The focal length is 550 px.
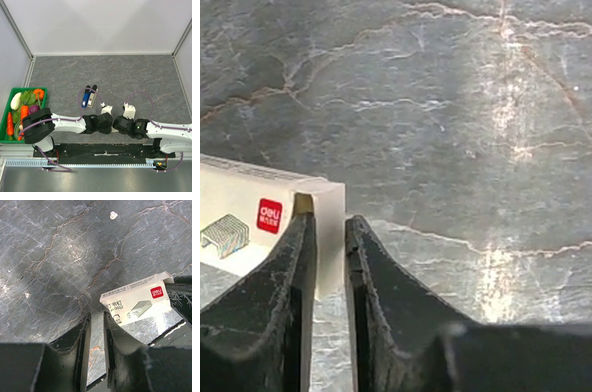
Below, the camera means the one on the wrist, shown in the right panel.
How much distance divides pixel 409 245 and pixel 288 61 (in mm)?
73

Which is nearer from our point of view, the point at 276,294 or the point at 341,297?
the point at 276,294

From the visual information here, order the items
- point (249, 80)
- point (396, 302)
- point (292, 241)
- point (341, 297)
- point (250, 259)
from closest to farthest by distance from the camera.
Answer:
point (396, 302), point (292, 241), point (250, 259), point (249, 80), point (341, 297)

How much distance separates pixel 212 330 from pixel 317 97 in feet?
0.366

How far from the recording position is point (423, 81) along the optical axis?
17.1cm

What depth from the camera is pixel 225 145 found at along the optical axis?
0.181 m

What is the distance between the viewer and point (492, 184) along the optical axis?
179 mm

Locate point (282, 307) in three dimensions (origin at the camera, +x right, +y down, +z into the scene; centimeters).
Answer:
(-1.8, 1.8, 8.6)

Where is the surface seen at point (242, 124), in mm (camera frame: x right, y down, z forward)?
(-52, -24, 178)

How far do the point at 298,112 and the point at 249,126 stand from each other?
0.018 m

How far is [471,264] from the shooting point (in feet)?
0.618

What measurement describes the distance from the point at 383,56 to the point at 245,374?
139mm

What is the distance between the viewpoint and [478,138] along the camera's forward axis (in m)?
0.175

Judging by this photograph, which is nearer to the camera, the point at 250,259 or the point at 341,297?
the point at 250,259

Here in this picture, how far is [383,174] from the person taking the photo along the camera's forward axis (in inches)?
7.11

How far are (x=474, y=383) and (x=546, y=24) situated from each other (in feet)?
0.488

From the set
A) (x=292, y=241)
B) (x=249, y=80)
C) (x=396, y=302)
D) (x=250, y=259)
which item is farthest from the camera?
(x=249, y=80)

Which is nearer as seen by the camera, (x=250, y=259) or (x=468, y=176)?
(x=250, y=259)

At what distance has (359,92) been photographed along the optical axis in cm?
17.3

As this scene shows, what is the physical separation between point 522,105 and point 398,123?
0.038 metres

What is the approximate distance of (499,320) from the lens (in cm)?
19.4

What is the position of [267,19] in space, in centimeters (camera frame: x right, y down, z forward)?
(-4.1, -5.6, 16.7)

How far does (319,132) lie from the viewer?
178 mm
